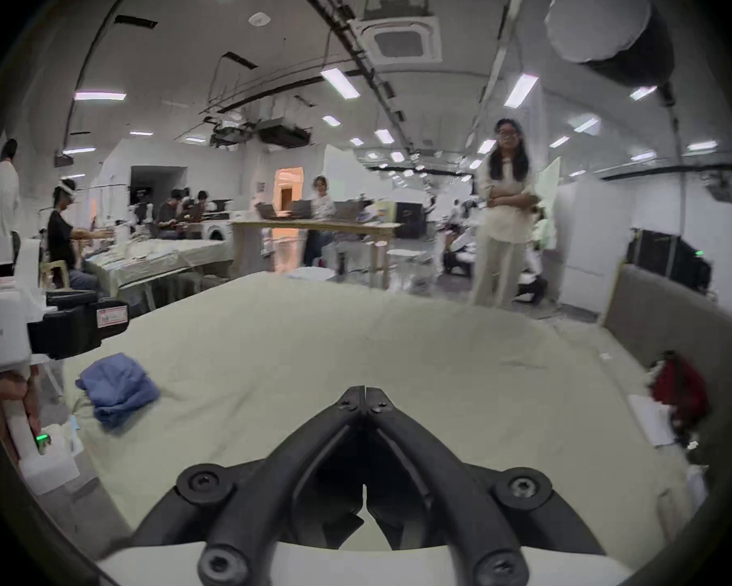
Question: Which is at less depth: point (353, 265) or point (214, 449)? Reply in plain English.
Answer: In the depth comparison of point (353, 265) and point (214, 449), the closer one is point (214, 449).

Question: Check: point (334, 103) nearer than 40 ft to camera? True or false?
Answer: True

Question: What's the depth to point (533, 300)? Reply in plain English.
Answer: Relative to the camera, point (533, 300) sits at a depth of 7.8 ft.

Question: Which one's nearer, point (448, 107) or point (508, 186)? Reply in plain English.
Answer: The nearer to the camera, of point (448, 107) and point (508, 186), is point (508, 186).

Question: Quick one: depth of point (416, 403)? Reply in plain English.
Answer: From the viewpoint of this photo, point (416, 403) is 1.4 ft away.

